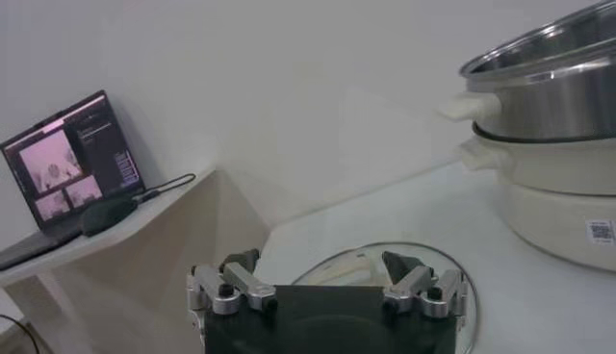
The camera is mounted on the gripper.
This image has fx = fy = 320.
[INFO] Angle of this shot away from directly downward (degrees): 74°
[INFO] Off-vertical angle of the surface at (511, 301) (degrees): 90°
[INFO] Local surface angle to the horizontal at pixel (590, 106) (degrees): 90°
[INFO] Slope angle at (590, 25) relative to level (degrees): 81°
